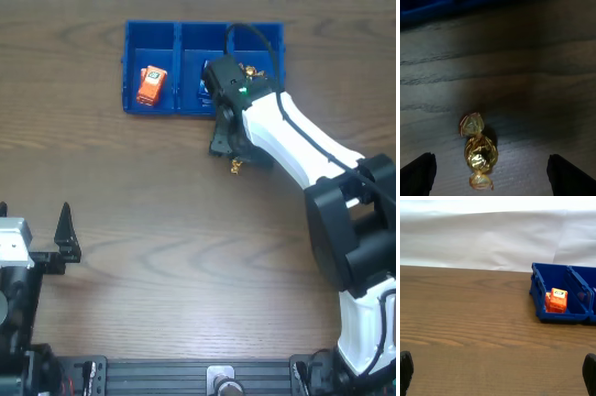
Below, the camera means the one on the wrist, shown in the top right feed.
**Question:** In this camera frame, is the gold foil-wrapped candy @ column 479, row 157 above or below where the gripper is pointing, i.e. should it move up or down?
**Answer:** Down

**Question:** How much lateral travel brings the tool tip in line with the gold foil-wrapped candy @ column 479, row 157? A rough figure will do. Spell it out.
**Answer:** Ten millimetres left

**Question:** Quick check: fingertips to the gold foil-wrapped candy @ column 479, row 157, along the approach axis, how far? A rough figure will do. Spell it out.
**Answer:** Ten millimetres

